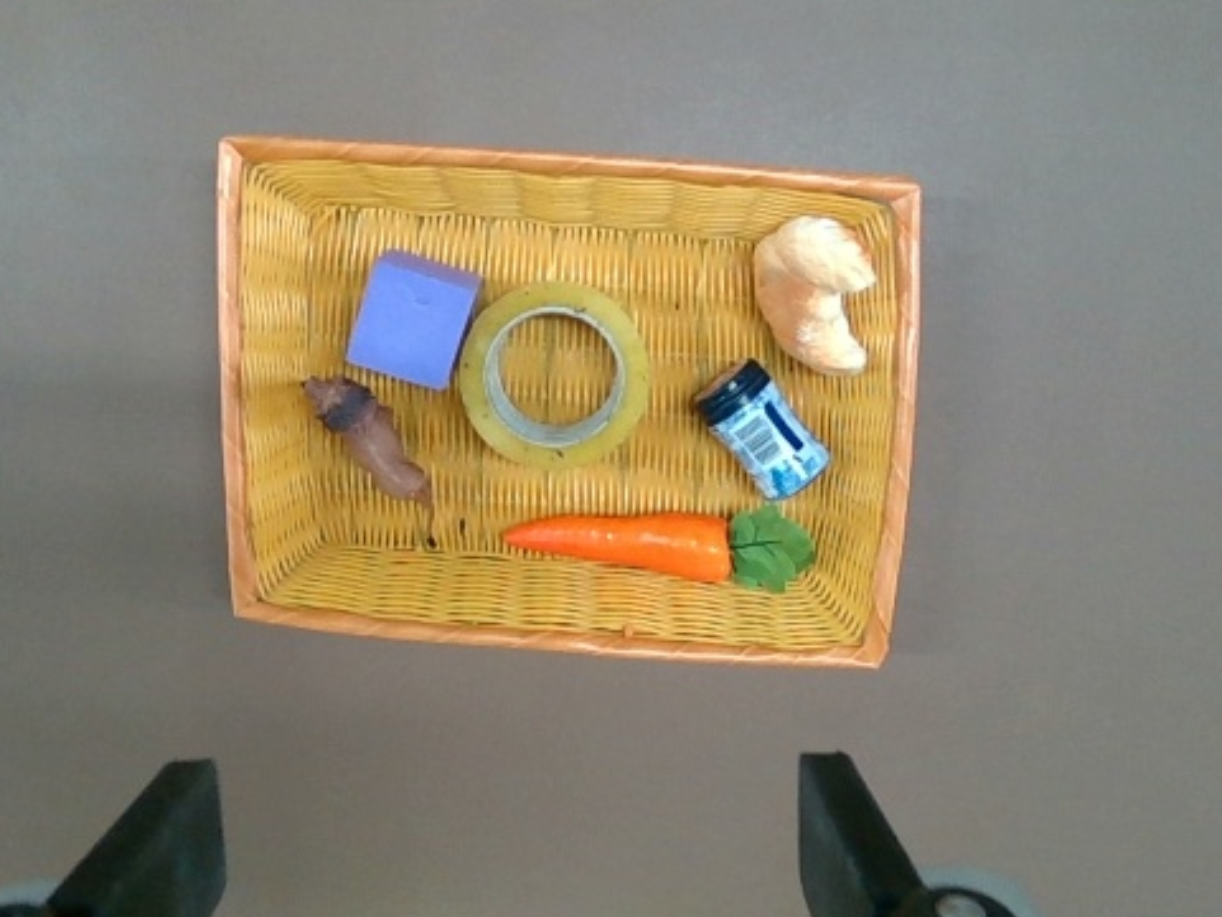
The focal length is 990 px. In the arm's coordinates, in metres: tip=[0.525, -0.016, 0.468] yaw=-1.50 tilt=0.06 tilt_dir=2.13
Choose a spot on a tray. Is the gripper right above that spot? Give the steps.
Tray: at (572, 163)
Going straight down, the gripper lands at: (593, 400)
Error right in the image ~ -0.008 m
Error up in the image ~ 0.140 m
Image right, in the arm's axes = (cos(yaw), sin(yaw)) = (cos(-1.50), sin(-1.50)) = (0.071, -0.997)
Image up, in the arm's axes = (-sin(yaw), cos(yaw)) = (0.997, 0.071)
Move = error right * image right + error up * image up = -0.008 * (0.071, -0.997) + 0.140 * (0.997, 0.071) = (0.139, 0.018) m
New position = tip + move = (0.525, -0.016) + (0.139, 0.018) = (0.664, 0.002) m
Distance to move = sqrt(0.139**2 + 0.018**2) = 0.140 m
Lined up (within 0.02 m)? 0.140 >= 0.02, so no
